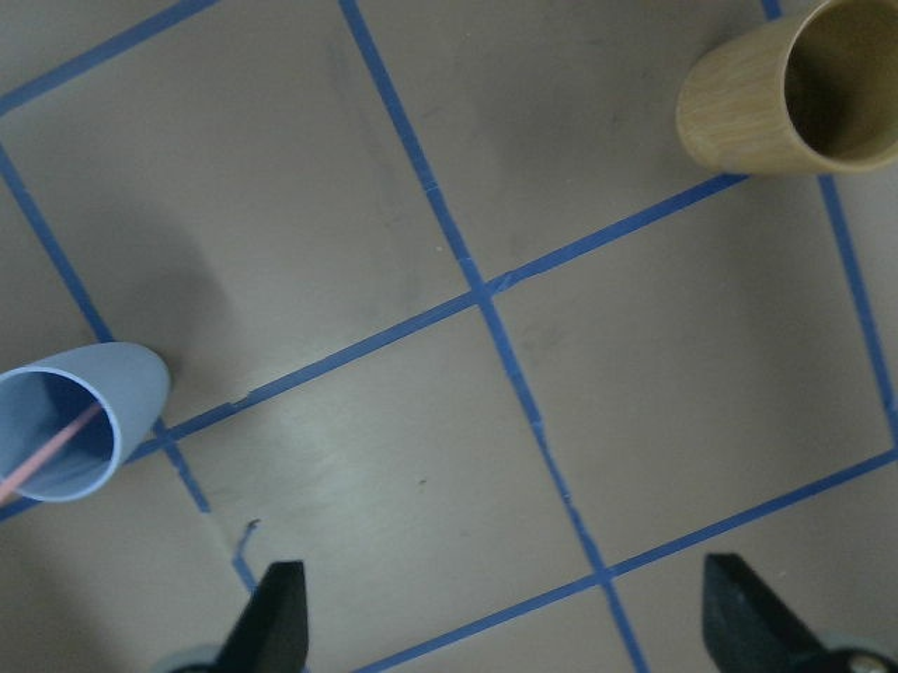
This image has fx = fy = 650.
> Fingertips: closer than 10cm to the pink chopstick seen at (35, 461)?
No.
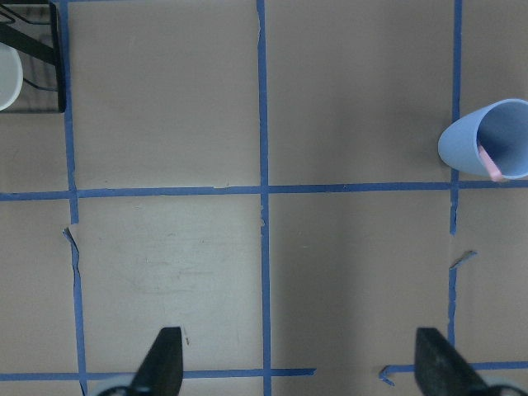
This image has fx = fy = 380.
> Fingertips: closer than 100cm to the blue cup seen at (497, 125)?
Yes.
